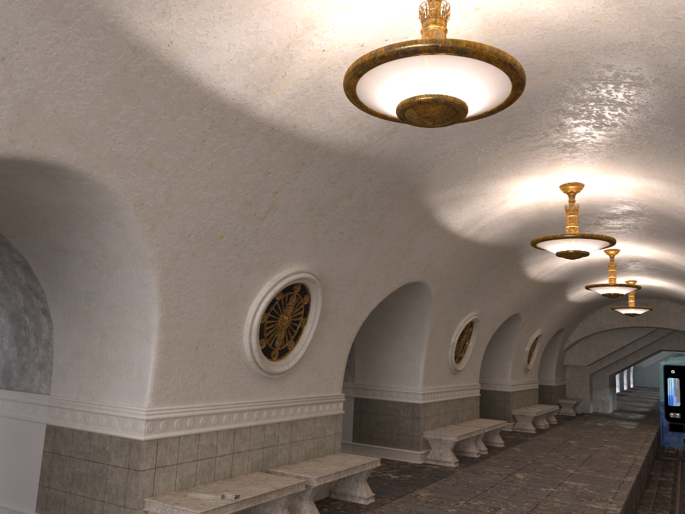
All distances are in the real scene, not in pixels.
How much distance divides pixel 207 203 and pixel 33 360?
257 centimetres

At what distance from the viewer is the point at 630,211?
8505 mm

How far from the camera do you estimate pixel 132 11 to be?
3297 mm

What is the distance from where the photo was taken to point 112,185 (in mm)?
4100

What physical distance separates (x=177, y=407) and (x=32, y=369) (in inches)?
65.9

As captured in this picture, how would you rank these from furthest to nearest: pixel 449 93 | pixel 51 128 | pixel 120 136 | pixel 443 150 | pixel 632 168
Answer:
pixel 632 168 → pixel 443 150 → pixel 120 136 → pixel 51 128 → pixel 449 93

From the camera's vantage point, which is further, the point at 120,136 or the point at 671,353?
the point at 671,353

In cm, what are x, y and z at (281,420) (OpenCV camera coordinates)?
(-67, 180, 652)

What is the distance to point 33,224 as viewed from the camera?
4933 mm

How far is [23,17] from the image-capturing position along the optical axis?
3034mm

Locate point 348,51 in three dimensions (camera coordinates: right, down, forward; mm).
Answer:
(45, -1451, 4197)

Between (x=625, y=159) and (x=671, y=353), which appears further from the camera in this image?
(x=671, y=353)

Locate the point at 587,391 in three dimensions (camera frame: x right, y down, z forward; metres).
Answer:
(8.98, 4.94, 21.74)

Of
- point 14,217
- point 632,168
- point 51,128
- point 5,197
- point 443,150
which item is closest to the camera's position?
point 51,128

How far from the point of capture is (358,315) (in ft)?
25.5

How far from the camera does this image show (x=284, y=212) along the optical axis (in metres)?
5.58

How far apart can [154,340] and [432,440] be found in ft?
20.7

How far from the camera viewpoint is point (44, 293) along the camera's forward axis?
18.3 feet

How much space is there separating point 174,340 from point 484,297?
7555 mm

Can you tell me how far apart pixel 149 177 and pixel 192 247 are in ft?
2.83

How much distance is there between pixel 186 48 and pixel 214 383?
125 inches

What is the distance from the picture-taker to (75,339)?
5466 mm

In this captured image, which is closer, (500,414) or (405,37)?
(405,37)
